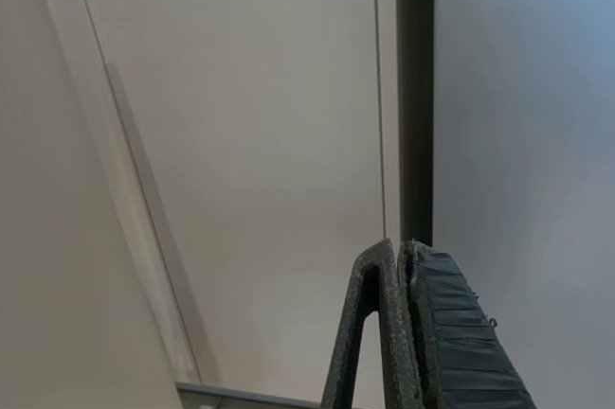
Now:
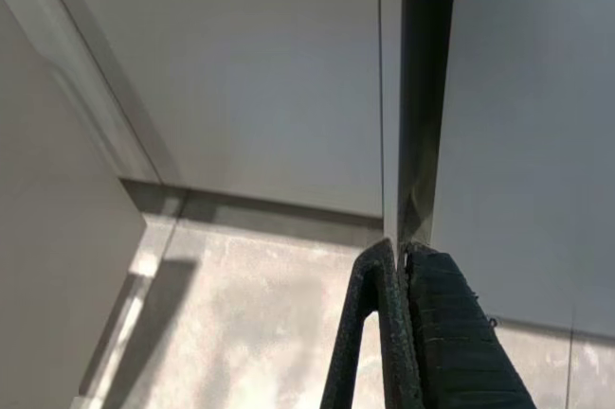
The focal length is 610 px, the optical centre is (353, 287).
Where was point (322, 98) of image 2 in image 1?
[340, 306]
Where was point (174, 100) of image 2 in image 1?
[224, 310]
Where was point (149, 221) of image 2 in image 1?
out of view
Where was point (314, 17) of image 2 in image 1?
[336, 243]
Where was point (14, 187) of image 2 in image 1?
[96, 360]
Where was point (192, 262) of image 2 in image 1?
out of view
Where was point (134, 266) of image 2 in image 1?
out of view
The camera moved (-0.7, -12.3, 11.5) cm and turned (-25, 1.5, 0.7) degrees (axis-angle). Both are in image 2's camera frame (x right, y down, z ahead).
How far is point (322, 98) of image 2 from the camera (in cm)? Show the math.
Same point in image 1: (340, 306)
Lens distortion: small
Without the rotation = (340, 306) rotated by (25, -1.5, -0.7) degrees = (320, 26)
Parallax in y = 26 - 98 = -72 px
Pixels from centre = 26 - 287 = -261 px
Depth = (focal length * move down - pixels from centre * move ahead) / parallax = (610 * (-12.3) - (-261) * 11.5) / (-72) = (-7503 - (-3001.5)) / (-72) = -4501.5 / (-72) = 62.5 cm
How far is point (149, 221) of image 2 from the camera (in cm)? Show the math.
Same point in image 1: out of view, so can't triangulate
Depth by eye: about 93.1 cm
